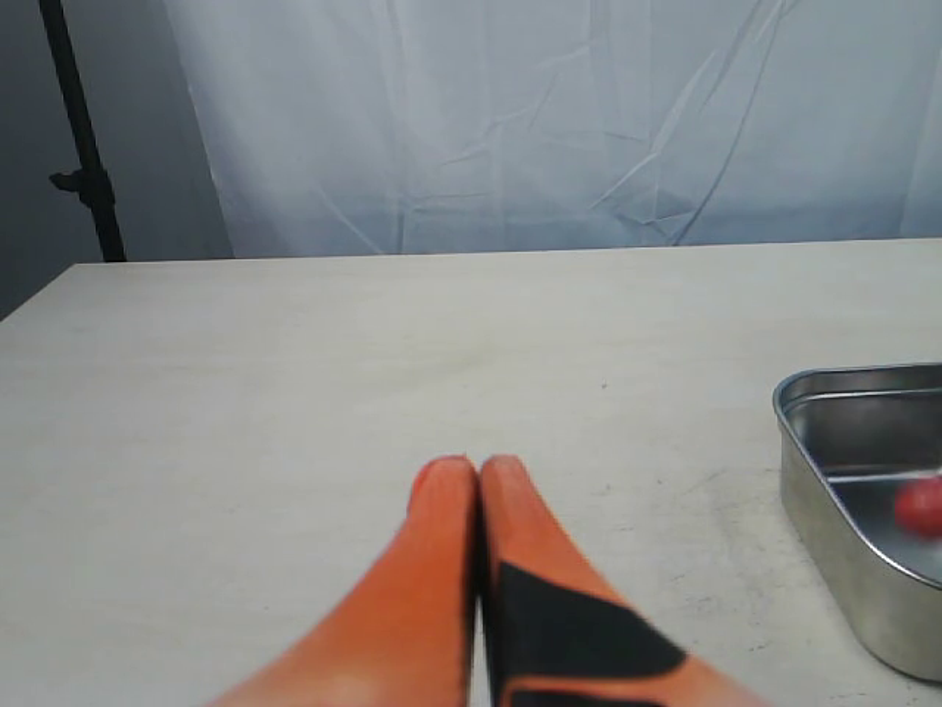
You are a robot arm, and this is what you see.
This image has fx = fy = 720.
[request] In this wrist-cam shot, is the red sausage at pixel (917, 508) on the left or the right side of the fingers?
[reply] right
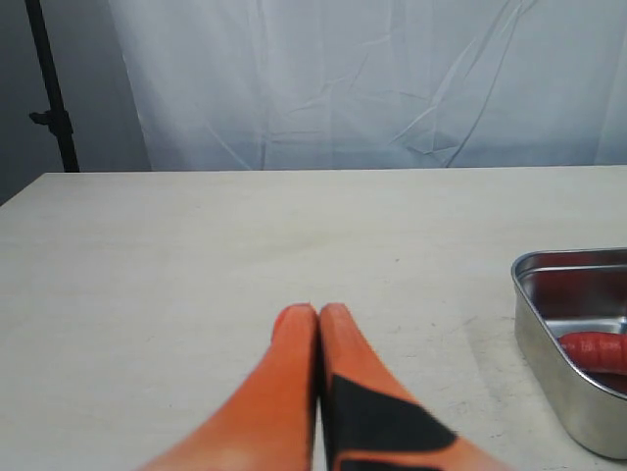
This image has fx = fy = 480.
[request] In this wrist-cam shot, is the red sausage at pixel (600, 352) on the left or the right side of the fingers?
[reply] right
